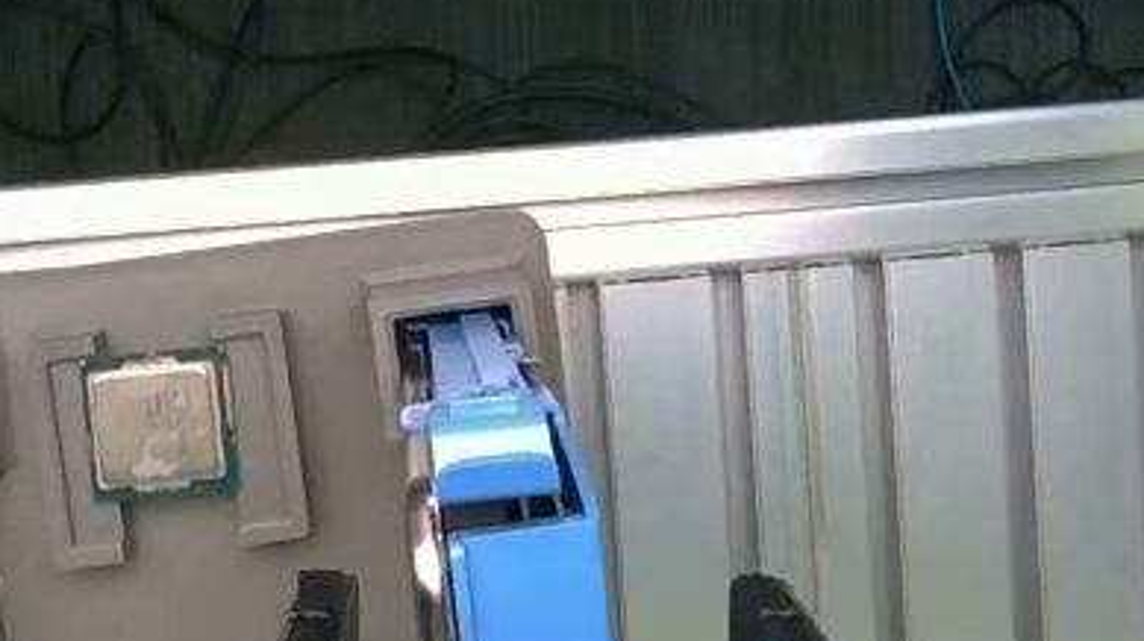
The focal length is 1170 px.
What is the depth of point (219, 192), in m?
0.310
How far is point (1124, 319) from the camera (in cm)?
32.3
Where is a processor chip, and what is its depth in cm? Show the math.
Position in the image: (154, 410)
Opposite edges: (154, 356), (163, 491)
Span in pixels = sqrt((163 - 154)**2 + (491 - 356)**2) = 135 px
True span ~ 3.5 cm
Depth = focal length * true span / span in pixels = 1170 * 3.5 / 135 = 30.3 cm
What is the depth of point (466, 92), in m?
1.139
